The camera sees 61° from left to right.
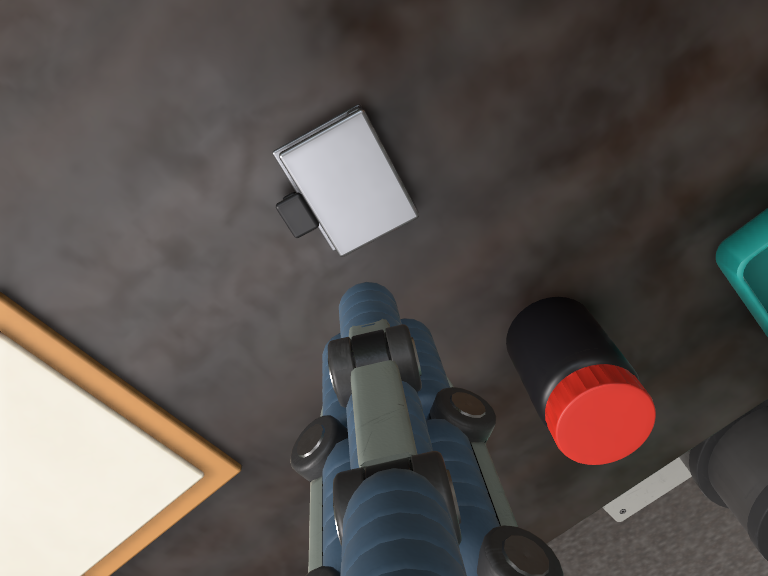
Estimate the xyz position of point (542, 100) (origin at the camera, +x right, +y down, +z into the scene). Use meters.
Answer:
(0.076, -0.090, 0.314)

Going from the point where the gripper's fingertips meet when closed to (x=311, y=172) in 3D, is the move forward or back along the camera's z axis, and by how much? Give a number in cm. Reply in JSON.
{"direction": "forward", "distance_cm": 12.9}

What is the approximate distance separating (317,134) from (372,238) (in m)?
0.057

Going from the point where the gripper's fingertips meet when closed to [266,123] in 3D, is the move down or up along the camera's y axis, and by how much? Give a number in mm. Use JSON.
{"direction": "up", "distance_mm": 95}

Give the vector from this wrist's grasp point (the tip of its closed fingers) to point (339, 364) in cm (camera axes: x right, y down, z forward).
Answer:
(-0.7, -0.2, -4.0)

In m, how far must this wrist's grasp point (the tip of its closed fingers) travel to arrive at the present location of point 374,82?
0.171

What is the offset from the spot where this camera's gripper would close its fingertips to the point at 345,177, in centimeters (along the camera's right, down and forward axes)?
(-1.6, -6.9, 13.1)

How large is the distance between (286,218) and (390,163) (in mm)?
56

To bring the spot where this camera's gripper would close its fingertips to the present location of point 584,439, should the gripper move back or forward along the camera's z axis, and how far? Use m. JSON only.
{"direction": "forward", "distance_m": 0.132}

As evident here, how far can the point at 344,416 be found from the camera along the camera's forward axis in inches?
5.94

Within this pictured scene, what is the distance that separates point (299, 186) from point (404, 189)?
5.0 cm

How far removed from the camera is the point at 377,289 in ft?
0.566

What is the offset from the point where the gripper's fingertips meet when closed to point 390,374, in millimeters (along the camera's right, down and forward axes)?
(3, 0, -46)

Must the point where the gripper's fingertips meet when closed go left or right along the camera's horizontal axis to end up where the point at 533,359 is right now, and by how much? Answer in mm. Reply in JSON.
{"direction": "right", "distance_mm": 78}

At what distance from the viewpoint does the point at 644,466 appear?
0.430 m

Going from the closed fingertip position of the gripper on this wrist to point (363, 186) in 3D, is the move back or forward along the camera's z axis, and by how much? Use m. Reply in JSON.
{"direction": "forward", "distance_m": 0.134}

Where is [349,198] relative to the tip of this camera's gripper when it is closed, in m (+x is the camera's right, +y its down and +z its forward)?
(-0.015, -0.060, 0.136)

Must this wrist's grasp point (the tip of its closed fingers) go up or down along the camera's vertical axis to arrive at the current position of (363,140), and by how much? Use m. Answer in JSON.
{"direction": "up", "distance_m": 0.085}

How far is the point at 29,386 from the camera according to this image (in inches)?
13.66

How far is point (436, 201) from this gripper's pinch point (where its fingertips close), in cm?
17.1
